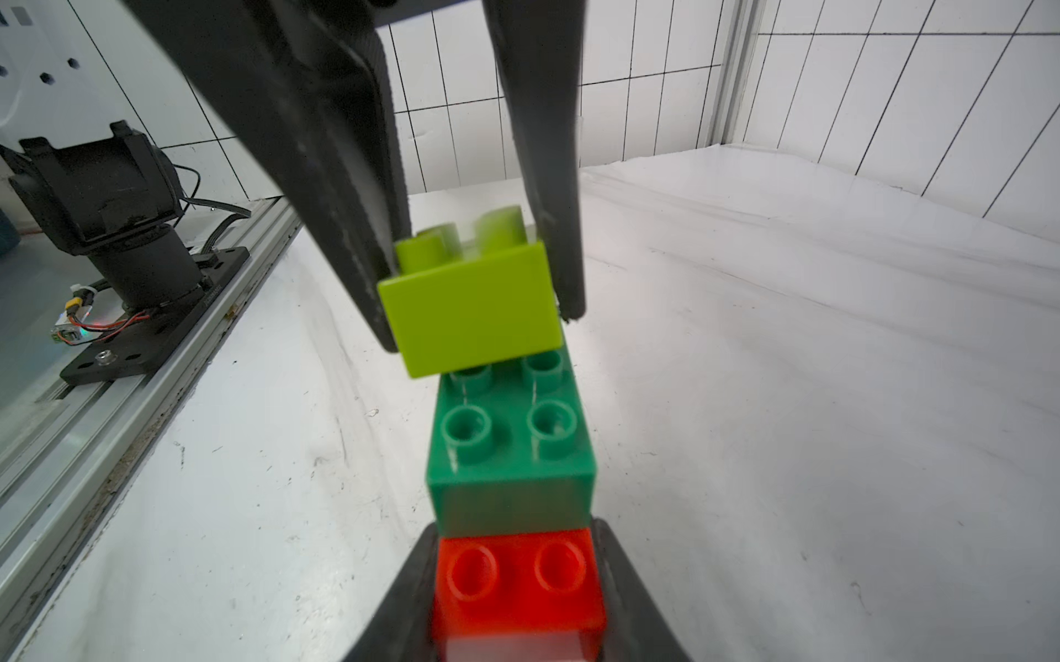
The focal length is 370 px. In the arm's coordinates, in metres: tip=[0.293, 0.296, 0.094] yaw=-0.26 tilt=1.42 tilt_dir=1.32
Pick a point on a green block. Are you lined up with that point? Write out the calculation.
Green block: at (469, 307)
Where the gripper would land, going straight down: (517, 543)
Offset right in the image ≈ -0.008 m
Offset up in the image ≈ 0.014 m
Image right, in the arm's axes = (cos(yaw), sin(yaw)) = (cos(-0.26), sin(-0.26)) = (0.966, -0.257)
Image up, in the arm's axes = (-sin(yaw), cos(yaw)) = (0.257, 0.966)
Move = offset right × image right + offset up × image up = -0.008 × (0.966, -0.257) + 0.014 × (0.257, 0.966) = (-0.004, 0.016) m
Target = tip + move = (0.293, 0.296) + (-0.004, 0.016) = (0.289, 0.312) m
Length of the move = √((-0.004)² + 0.016²) = 0.016 m
Lined up (within 0.02 m)? 0.016 < 0.02, so yes
